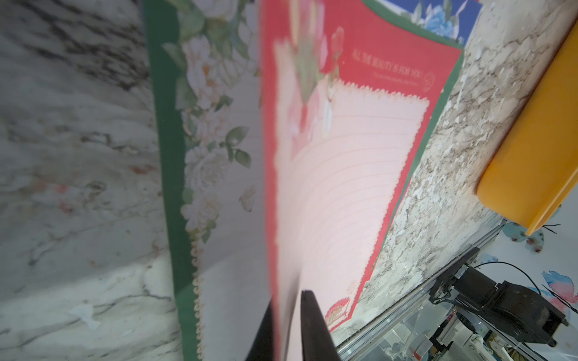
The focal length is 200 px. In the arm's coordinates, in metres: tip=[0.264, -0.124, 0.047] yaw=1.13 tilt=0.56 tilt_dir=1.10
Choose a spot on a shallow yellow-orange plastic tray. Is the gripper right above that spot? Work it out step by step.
Shallow yellow-orange plastic tray: pixel (528, 179)
Spot straight below the gripper: (262, 252)
Gap right in the image ≈ 0.326 m
Gap up in the image ≈ -0.022 m, ignoring height (the point only appears above the landing spot because of the viewpoint)
Image right, in the arm's axes = (cos(yaw), sin(yaw)) = (cos(1.13), sin(1.13)) = (0.427, 0.904)
Image up, in the arm's axes = (-sin(yaw), cos(yaw)) = (-0.904, 0.427)
Move = gap right × image right + gap up × image up = 0.326 × (0.427, 0.904) + (-0.022) × (-0.904, 0.427) = (0.159, 0.285) m
Target = tip + move = (0.264, -0.124) + (0.159, 0.285) = (0.423, 0.161) m
Distance to move = √(0.159² + 0.285²) = 0.326 m
Lined up (within 0.02 m)? 0.326 ≥ 0.02, so no
